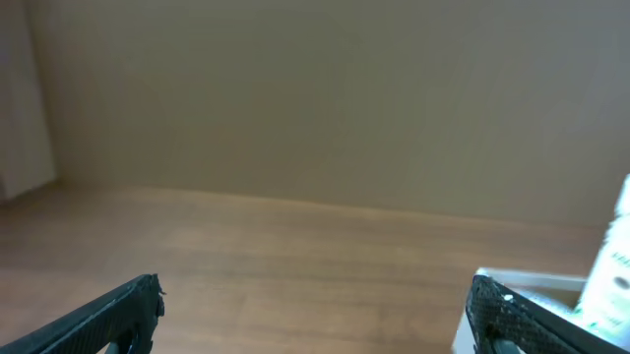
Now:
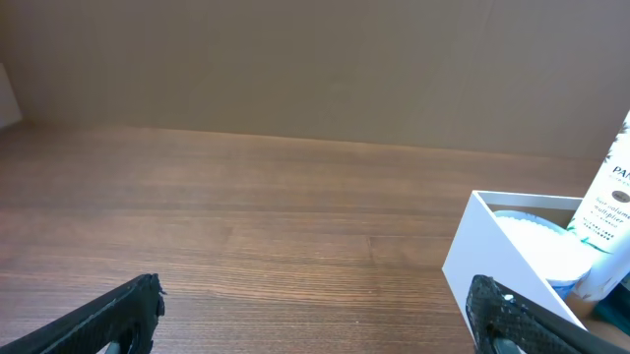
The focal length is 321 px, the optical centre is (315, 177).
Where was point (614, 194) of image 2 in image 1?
[617, 279]
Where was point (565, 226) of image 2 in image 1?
[573, 308]
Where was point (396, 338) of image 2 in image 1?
out of view
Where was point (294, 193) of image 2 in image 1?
[306, 260]
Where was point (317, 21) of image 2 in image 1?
[331, 100]
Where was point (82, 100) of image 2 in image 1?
[112, 163]
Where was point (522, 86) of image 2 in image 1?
[523, 159]
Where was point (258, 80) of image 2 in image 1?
[275, 149]
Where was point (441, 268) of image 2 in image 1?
[451, 346]
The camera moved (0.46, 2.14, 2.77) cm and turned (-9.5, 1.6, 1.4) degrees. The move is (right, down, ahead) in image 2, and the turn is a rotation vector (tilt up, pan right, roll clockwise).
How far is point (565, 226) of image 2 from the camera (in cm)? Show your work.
Same point in image 1: (573, 308)
Lens distortion: small
Corrected for the turn = (573, 308) rotated by (9.5, -1.6, -1.4) degrees = (549, 242)
Shift in x = 549 - 565 = -16 px
Pixels from centre = 549 - 315 = 234 px
Depth = (focal length · move right - pixels from centre · move ahead) / shift = (321 · 0.46 - 234 · 2.77) / (-16) = (147.66 - 648.18) / (-16) = -500.52 / (-16) = 31.3 cm
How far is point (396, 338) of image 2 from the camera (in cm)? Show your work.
Same point in image 1: out of view, so can't triangulate
Depth by eye ≈ 27.1 cm
